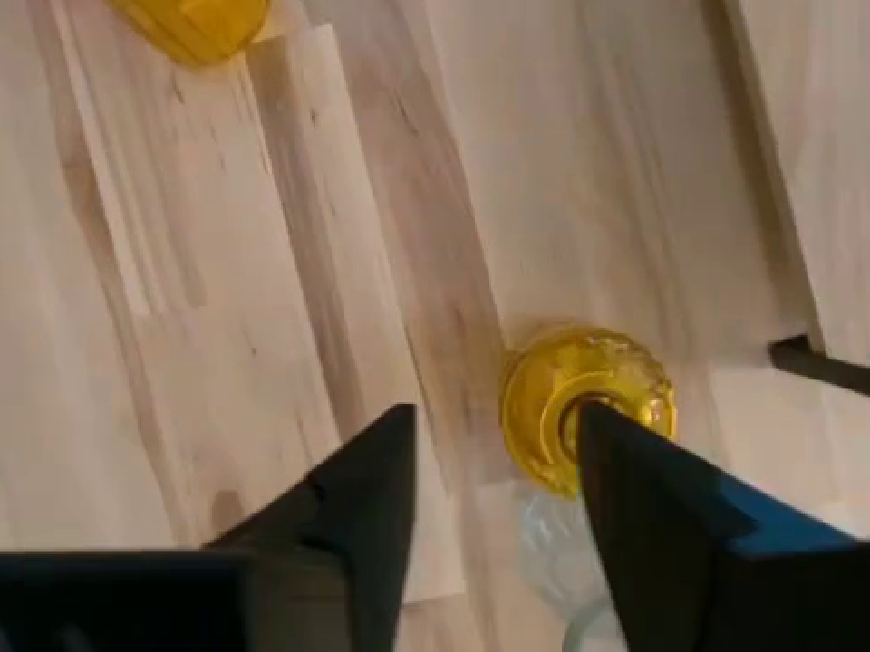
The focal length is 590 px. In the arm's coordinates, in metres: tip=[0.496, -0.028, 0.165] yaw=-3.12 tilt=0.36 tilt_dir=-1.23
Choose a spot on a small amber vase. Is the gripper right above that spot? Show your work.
Small amber vase: at (582, 363)
Going straight down, the gripper lands at: (508, 359)
Gap right in the image ≈ 0.024 m
Gap up in the image ≈ 0.005 m
Image right, in the arm's axes = (cos(yaw), sin(yaw)) = (cos(-3.12), sin(-3.12)) = (-1.000, -0.022)
Image up, in the arm's axes = (-sin(yaw), cos(yaw)) = (0.022, -1.000)
Move = gap right * image right + gap up * image up = 0.024 * (-1.000, -0.022) + 0.005 * (0.022, -1.000) = (-0.024, -0.006) m
Goal = tip + move = (0.496, -0.028) + (-0.024, -0.006) = (0.472, -0.034) m
Distance to move = sqrt((-0.024)^2 + (-0.006)^2) = 0.025 m
Lined up (within 0.02 m)? 0.025 >= 0.02, so no
